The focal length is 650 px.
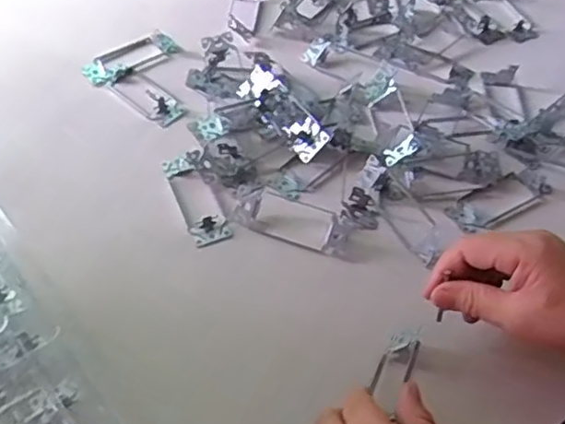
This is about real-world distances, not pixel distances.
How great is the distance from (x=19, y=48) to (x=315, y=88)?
316 millimetres

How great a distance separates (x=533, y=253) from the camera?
0.425 metres

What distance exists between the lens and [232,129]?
63.3 cm

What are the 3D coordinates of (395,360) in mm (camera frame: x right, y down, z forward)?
(86, 112, 489)

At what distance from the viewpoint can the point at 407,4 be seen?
73.3 centimetres

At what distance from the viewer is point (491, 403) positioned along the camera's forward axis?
475 mm

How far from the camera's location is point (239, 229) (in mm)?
564

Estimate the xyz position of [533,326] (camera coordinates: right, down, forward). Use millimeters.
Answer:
(163, 75, 423)

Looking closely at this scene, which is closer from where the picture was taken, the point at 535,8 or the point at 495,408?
the point at 495,408

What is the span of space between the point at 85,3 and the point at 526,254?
57.4cm

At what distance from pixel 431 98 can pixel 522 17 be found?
167 millimetres

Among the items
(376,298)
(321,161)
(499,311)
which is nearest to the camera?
(499,311)

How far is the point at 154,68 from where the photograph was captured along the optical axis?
68.8 cm

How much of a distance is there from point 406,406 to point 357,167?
25.8 centimetres

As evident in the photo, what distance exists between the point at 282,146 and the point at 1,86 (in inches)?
11.45

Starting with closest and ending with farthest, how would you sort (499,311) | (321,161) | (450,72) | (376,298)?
(499,311)
(376,298)
(321,161)
(450,72)

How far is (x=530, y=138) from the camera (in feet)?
1.972

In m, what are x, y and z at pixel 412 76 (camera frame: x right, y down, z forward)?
(0.133, -0.137, 0.677)

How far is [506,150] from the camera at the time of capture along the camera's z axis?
1.963 ft

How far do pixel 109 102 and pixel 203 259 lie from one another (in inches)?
8.05

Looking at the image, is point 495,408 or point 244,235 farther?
point 244,235

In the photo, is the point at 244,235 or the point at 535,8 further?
the point at 535,8

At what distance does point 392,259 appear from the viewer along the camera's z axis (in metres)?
0.547
